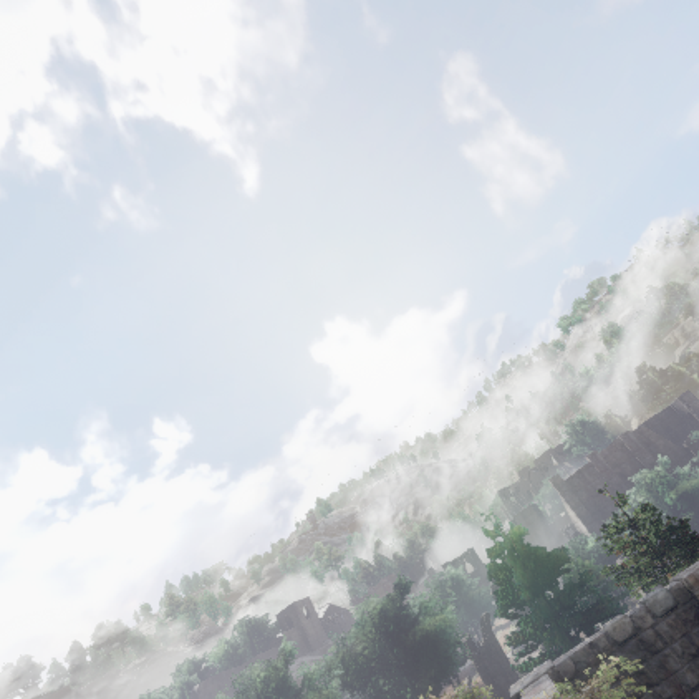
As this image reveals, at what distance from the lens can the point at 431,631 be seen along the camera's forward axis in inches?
1665

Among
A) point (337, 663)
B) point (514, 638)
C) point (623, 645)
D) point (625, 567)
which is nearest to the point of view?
point (623, 645)

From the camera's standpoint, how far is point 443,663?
41253 millimetres

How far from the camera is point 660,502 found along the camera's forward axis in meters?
48.2

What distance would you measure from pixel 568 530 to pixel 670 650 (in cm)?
7469

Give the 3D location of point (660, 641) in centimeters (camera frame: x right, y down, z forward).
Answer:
(737, 689, 1258)

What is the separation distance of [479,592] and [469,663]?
13436 mm

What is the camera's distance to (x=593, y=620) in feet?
86.1

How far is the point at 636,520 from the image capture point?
67.7 feet

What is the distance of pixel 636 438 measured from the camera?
2330 inches

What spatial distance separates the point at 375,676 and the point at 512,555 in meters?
20.7

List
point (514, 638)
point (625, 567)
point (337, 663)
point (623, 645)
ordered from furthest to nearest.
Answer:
1. point (337, 663)
2. point (514, 638)
3. point (625, 567)
4. point (623, 645)

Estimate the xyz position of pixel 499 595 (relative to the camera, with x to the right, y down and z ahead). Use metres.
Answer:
(8.21, 13.31, 29.07)

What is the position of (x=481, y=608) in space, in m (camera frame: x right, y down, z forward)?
(16.72, 32.49, 67.45)

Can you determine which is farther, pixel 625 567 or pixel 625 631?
pixel 625 567

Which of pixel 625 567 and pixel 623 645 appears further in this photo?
pixel 625 567

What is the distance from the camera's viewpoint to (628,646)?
41.6ft

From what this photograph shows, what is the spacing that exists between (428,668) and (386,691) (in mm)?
3525

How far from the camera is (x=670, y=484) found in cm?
4913

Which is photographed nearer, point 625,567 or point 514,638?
point 625,567

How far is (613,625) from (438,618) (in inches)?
1306

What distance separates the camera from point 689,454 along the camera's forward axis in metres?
57.3

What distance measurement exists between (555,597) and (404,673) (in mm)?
16855
